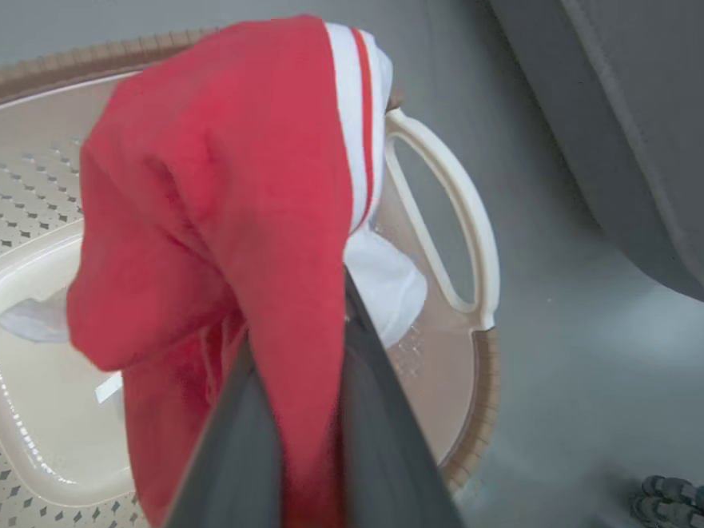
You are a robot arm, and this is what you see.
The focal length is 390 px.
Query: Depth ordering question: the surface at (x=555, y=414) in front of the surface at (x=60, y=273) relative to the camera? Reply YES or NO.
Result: NO
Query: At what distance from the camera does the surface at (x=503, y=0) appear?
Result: about 13.8 in
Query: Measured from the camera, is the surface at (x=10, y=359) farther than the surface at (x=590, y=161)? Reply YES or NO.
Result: NO
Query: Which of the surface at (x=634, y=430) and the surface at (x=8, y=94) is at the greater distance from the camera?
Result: the surface at (x=634, y=430)
